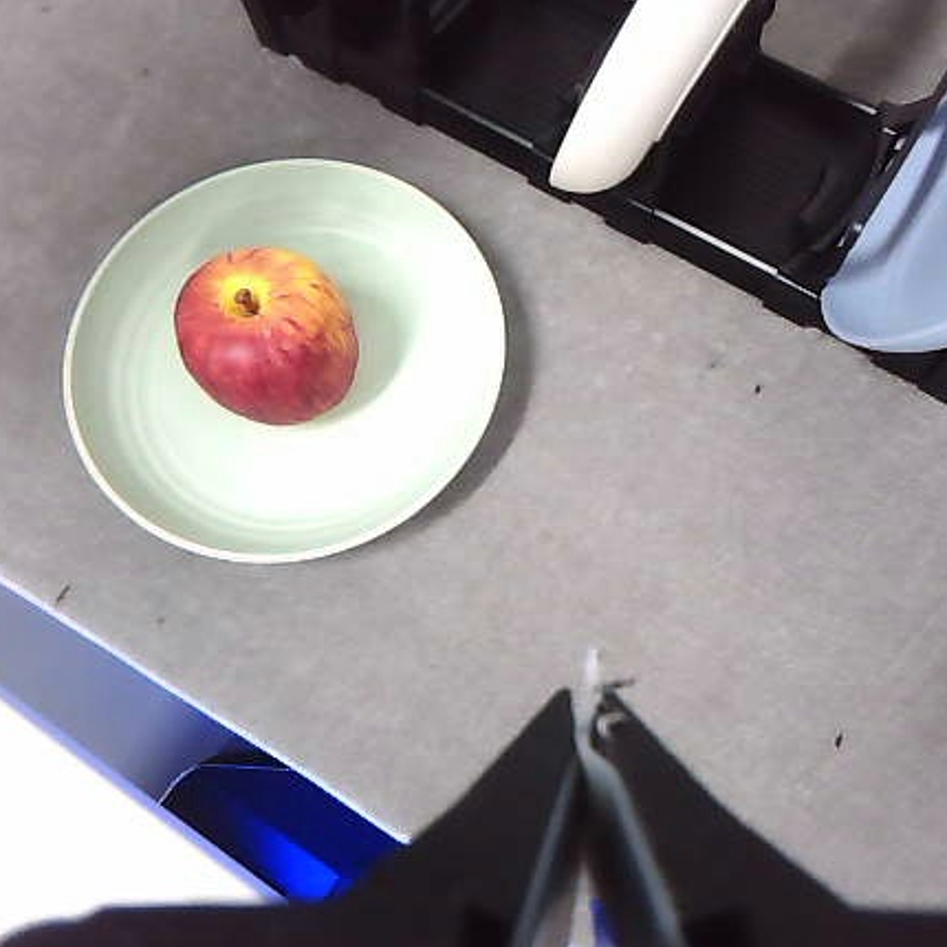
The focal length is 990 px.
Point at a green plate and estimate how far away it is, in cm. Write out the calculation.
Location: (395, 450)
Endpoints: (64, 360), (503, 360)
Size in pixels = 503 − 64 = 439 px
Actual size ≈ 19.5 cm
Distance = focal length × actual size ÷ size in pixels = 990 × 19.5 ÷ 439 = 44.0 cm
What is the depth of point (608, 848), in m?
0.103
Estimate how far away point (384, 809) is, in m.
0.417
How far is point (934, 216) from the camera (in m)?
0.436
